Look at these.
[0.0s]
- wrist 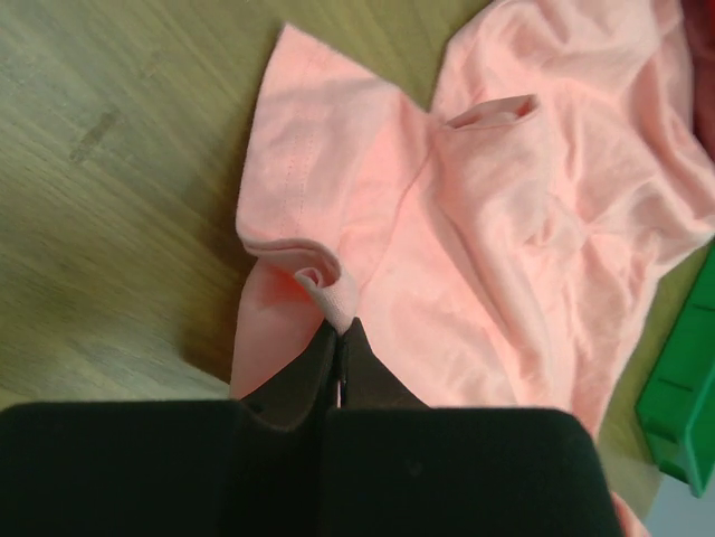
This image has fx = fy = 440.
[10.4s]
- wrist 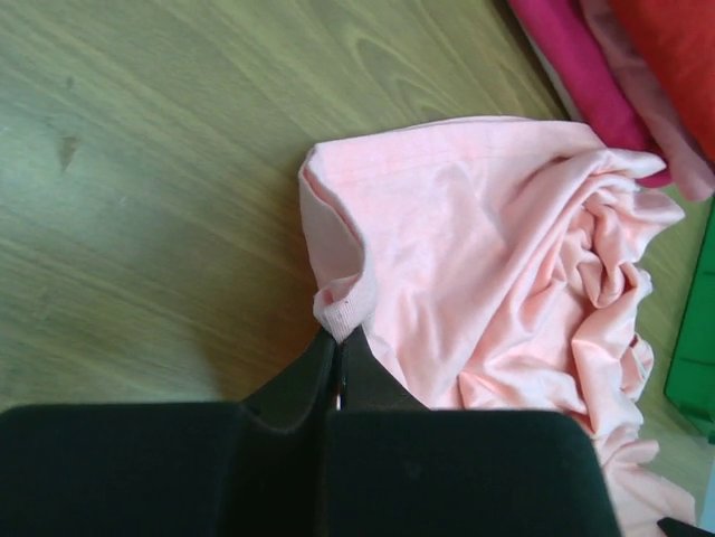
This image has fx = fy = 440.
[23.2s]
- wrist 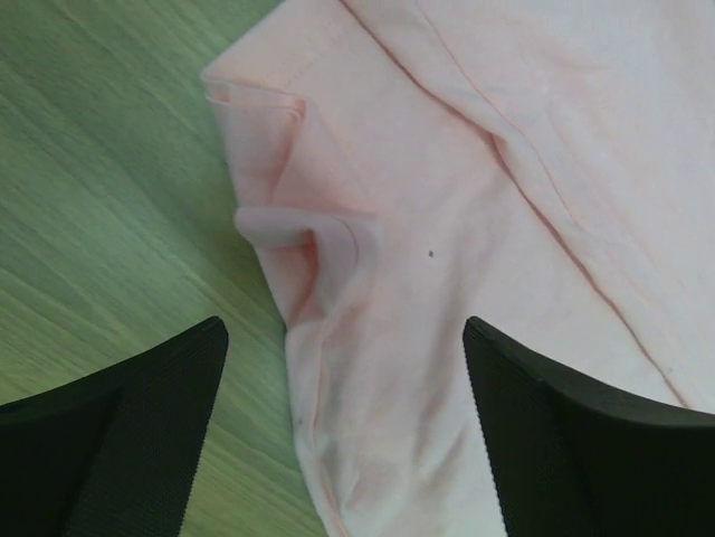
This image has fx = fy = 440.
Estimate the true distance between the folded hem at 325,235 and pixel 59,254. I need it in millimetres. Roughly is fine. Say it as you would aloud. one hundred eleven millimetres
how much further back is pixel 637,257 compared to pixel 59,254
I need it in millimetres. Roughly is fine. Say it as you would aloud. fifty-one millimetres
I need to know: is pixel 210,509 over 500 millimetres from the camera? no
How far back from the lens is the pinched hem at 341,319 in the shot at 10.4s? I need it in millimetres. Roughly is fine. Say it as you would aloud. one hundred thirty-five millimetres
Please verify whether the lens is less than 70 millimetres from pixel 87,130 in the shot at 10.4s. no
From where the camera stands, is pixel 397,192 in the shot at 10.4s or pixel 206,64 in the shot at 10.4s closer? pixel 206,64 in the shot at 10.4s
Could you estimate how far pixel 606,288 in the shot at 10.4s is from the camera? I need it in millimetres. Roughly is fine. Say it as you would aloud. three hundred seventy-three millimetres
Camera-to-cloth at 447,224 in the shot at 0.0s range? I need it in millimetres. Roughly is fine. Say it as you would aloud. two hundred fifty-four millimetres
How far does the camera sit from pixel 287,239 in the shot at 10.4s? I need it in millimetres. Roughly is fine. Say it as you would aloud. two hundred twenty-three millimetres
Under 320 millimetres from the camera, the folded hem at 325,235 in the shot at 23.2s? yes
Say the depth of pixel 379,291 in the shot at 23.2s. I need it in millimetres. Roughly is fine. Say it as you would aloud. two hundred nine millimetres
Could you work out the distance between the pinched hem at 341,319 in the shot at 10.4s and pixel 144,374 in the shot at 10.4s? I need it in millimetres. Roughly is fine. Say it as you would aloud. one hundred six millimetres
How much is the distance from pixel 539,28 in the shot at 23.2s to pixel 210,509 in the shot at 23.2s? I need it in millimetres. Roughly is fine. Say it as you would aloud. two hundred seventy-eight millimetres
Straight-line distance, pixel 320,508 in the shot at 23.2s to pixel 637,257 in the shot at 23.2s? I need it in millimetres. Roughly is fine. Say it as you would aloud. two hundred fifteen millimetres
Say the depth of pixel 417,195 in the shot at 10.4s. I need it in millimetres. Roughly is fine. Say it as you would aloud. two hundred sixty-nine millimetres
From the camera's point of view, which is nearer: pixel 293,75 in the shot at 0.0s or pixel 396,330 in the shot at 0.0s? pixel 293,75 in the shot at 0.0s
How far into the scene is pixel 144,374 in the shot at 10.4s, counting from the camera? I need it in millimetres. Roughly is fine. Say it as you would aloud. one hundred eighty-seven millimetres
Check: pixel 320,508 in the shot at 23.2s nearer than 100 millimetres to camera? no
